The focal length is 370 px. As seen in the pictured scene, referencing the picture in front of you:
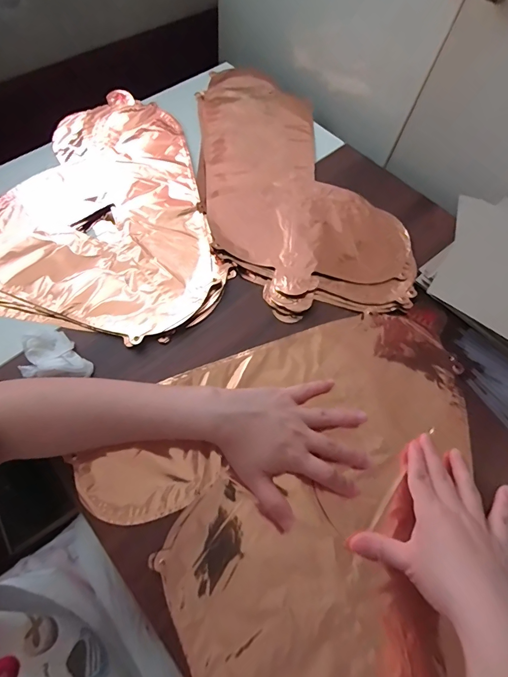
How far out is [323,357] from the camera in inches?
16.48

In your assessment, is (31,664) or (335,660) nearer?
(31,664)

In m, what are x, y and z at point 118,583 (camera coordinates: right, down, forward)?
(-0.155, 0.275, 0.442)

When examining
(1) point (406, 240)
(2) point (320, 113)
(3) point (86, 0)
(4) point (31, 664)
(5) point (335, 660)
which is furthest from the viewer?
(3) point (86, 0)

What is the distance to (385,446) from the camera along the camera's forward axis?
0.389 m

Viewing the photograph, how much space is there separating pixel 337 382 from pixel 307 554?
0.523 ft

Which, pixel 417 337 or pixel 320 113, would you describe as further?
pixel 320 113

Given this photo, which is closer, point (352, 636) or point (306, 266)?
point (352, 636)

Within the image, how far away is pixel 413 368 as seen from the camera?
42.6 cm

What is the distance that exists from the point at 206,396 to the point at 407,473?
8.05 inches

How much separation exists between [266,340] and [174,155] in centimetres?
32.1

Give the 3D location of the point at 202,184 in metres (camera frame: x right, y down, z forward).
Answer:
(-0.072, -0.217, 0.502)

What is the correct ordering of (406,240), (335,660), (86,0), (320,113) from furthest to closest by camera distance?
(86,0) > (320,113) > (406,240) > (335,660)

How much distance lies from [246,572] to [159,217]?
39.8 cm

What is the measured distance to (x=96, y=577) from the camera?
1.489 ft

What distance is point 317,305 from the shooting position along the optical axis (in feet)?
1.457

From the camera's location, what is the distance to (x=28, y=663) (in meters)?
0.284

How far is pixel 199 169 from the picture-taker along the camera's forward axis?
51.8 cm

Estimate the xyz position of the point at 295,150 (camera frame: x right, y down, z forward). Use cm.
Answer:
(6.2, -28.3, 54.3)

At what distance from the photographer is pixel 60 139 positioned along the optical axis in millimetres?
525

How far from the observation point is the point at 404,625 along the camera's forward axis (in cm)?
33.5

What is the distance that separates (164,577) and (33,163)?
1.842ft

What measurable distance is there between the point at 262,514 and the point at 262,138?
503 millimetres
